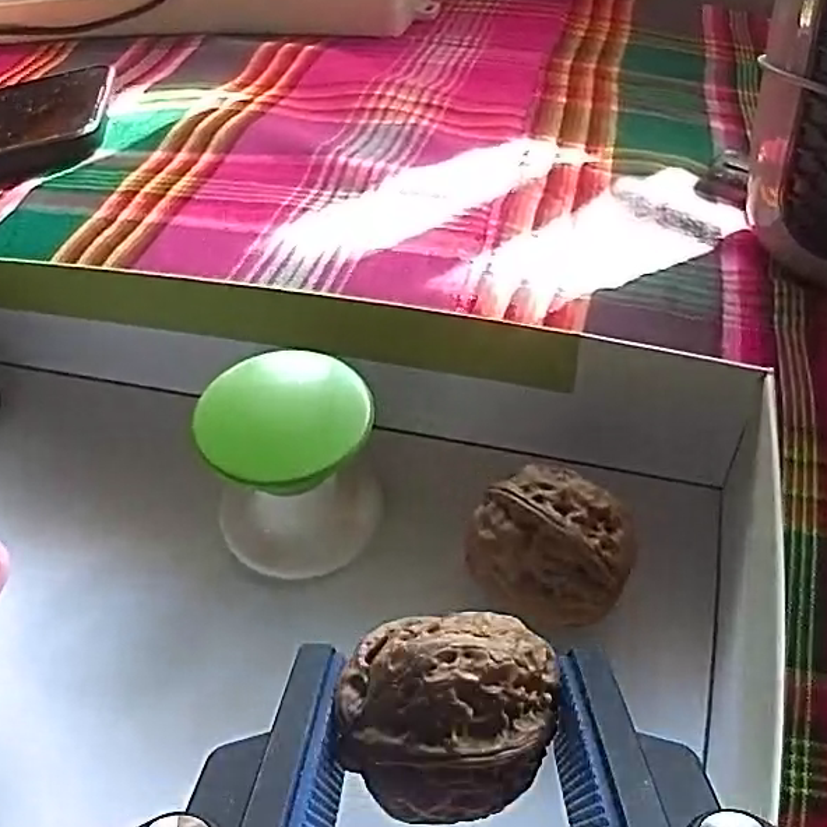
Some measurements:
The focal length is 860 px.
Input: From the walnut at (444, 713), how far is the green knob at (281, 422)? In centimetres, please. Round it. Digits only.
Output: 7
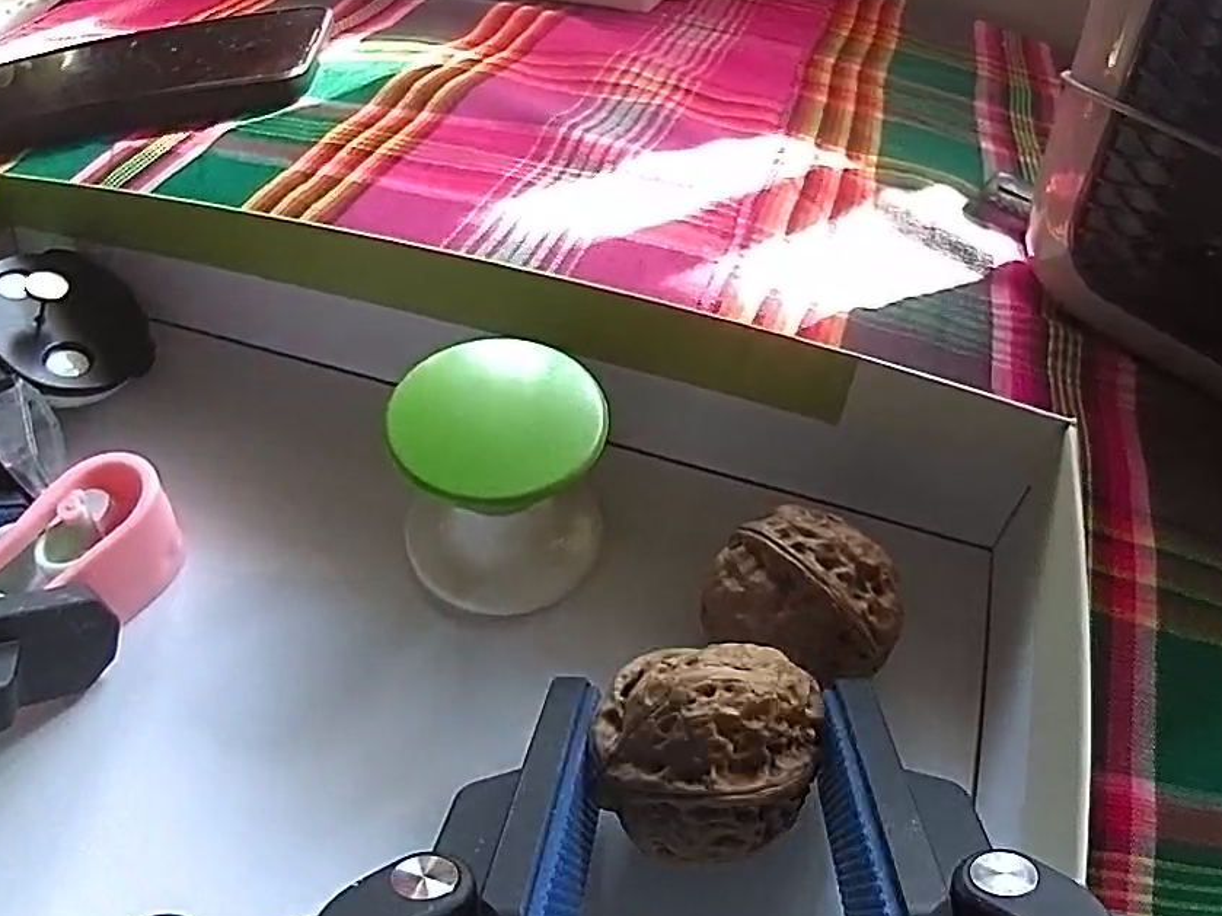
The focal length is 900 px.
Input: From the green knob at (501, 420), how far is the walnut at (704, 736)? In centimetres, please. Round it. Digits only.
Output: 5
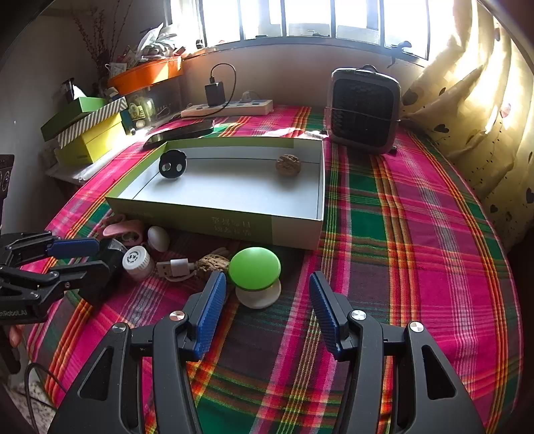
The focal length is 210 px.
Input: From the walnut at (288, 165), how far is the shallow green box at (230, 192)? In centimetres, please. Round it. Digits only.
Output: 7
